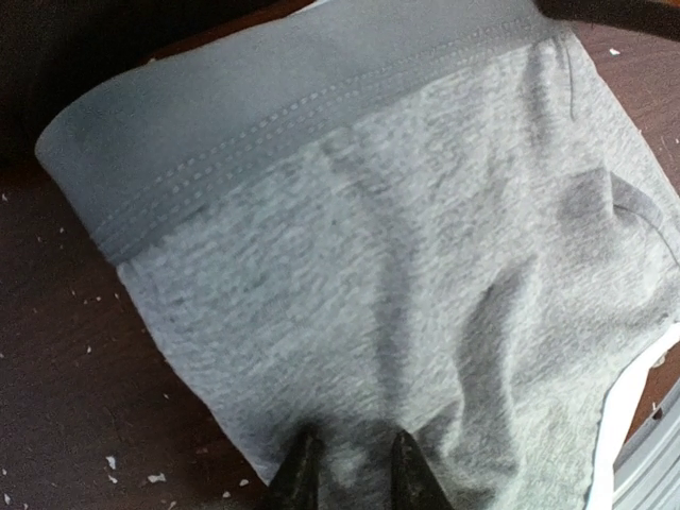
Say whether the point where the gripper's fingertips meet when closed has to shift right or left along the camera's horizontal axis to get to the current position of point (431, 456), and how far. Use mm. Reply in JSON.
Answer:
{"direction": "right", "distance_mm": 23}

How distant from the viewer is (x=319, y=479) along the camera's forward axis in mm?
89

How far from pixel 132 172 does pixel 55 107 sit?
0.134ft

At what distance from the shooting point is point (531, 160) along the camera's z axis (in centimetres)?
10.6

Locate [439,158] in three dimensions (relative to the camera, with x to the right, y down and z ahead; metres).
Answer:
(0.026, -0.031, 0.098)

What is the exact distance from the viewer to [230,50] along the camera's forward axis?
8.3cm

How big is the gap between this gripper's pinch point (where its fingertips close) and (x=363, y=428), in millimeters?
8

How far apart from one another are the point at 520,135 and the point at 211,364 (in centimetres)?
11.7

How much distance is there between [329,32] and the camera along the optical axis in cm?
9.1

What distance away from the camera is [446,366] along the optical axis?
0.096 meters

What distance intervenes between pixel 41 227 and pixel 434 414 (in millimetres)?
129

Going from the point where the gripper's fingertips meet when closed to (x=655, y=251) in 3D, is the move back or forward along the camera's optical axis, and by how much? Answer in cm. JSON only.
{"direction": "forward", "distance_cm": 2.2}

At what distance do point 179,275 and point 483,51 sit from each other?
4.70 inches

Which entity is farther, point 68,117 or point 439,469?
point 439,469

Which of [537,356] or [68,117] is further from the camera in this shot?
[537,356]

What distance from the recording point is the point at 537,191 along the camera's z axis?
0.106 m

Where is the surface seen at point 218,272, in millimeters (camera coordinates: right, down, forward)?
(-33, 2, 86)

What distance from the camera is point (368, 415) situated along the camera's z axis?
0.092 m

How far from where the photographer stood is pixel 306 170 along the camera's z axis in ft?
0.295

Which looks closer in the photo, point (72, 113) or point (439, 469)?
point (72, 113)

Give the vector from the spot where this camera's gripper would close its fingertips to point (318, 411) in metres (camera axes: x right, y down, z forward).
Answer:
(-0.009, -0.013, -0.003)

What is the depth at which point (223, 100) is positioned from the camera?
0.084 meters

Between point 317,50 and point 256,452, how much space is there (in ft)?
0.382

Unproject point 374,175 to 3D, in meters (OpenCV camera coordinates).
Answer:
(0.007, -0.024, 0.093)

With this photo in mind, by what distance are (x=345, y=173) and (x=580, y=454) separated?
137 mm
